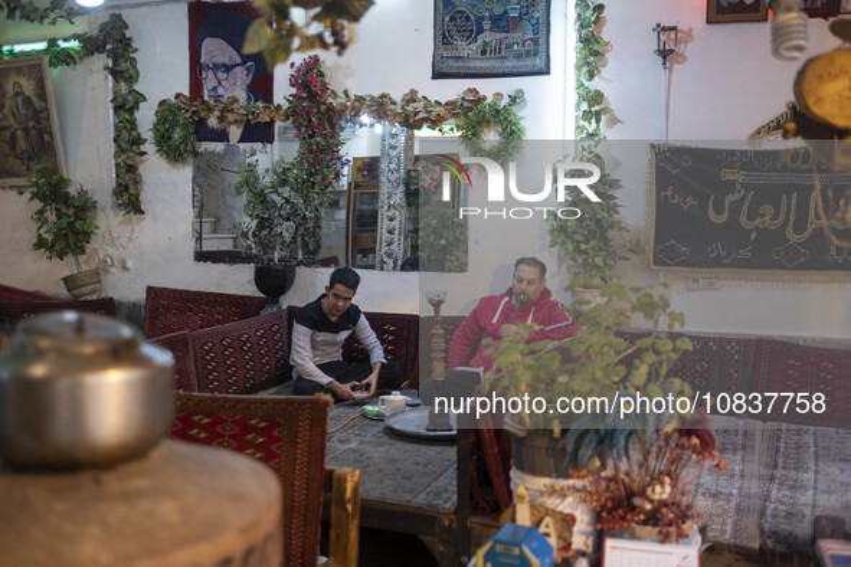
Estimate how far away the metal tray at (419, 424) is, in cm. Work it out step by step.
Opposite edges: (383, 421), (456, 423)
Physical span ≈ 36.0 cm
Span in the image = √((456 - 383)² + (423 - 421)²) = 73 px
Focal length ≈ 780 px
Distance = focal length · physical span / span in the image = 780 · 36.0 / 73 = 384.7 cm
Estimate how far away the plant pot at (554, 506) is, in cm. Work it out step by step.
Opposite edges: (560, 478), (560, 558)
Physical span ≈ 19.6 cm
Span in the image = 558 - 478 = 80 px
Distance = focal length · physical span / span in the image = 780 · 19.6 / 80 = 191.1 cm
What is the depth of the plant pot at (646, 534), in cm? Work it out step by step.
Opposite edges: (604, 537), (699, 532)
Physical span ≈ 22.6 cm
Span in the image = √((699 - 604)² + (537 - 532)²) = 95 px
Distance = focal length · physical span / span in the image = 780 · 22.6 / 95 = 185.6 cm
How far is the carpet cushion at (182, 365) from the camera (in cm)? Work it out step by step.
Opposite edges: (170, 333), (182, 391)
Physical span ≈ 28.8 cm
Span in the image = √((182 - 170)² + (391 - 333)²) = 59 px
Distance = focal length · physical span / span in the image = 780 · 28.8 / 59 = 380.7 cm
